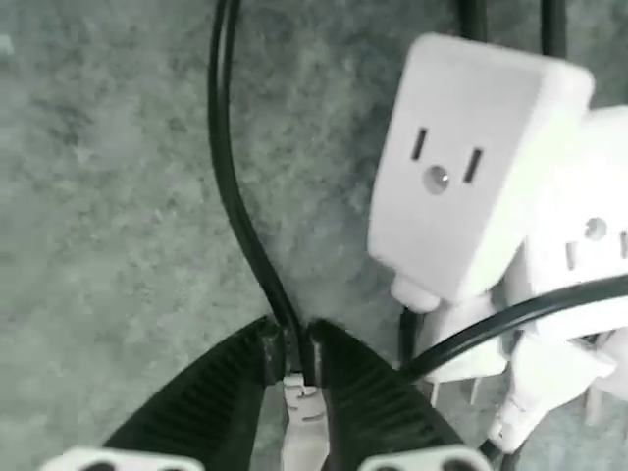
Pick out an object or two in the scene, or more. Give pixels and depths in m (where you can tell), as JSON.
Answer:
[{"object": "plug", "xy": [304, 437], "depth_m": 0.132}, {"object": "cords", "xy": [228, 167]}]

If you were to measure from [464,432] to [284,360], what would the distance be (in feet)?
0.32

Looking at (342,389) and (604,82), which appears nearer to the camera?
(342,389)

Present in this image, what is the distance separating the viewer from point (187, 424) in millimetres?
83

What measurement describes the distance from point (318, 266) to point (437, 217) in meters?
0.04

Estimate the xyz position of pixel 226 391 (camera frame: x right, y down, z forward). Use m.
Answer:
(-0.017, 0.033, 0.092)

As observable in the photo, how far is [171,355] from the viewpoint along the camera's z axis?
0.13m

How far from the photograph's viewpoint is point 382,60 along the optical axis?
104mm

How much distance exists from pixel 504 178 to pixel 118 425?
5.00 inches

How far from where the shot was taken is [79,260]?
10.9 cm

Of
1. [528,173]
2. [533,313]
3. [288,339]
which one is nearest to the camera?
[528,173]

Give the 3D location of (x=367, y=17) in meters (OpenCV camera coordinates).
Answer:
(0.013, -0.047, 0.099)

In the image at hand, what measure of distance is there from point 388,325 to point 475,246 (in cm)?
6.2

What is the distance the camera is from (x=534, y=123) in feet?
0.24

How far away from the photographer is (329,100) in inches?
4.13

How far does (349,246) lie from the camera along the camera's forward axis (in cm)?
12.5

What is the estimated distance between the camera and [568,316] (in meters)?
0.10

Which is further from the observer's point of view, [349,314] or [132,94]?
[349,314]
